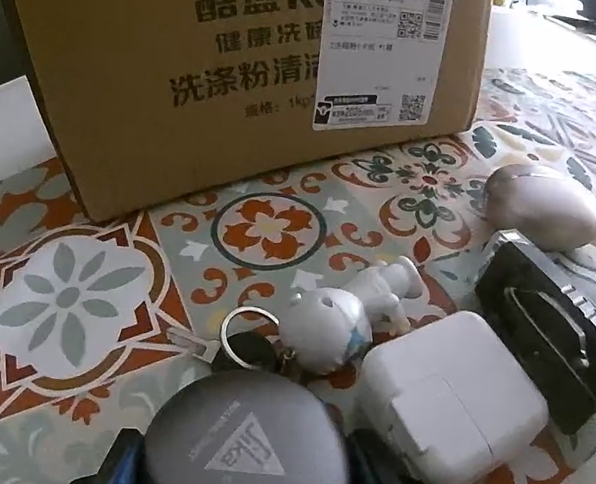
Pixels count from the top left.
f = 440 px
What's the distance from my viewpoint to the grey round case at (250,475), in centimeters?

9.0 centimeters.

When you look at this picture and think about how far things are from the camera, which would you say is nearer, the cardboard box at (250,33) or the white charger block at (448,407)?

The white charger block sits closer.

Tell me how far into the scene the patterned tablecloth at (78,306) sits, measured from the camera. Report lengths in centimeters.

The depth is 16.3 centimeters.

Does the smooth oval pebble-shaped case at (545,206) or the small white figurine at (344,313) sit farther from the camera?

My answer is the smooth oval pebble-shaped case.

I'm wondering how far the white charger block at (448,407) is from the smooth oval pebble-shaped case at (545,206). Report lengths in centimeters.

12.0 centimeters or so.

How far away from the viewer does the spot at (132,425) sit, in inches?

Approximately 4.9 inches.

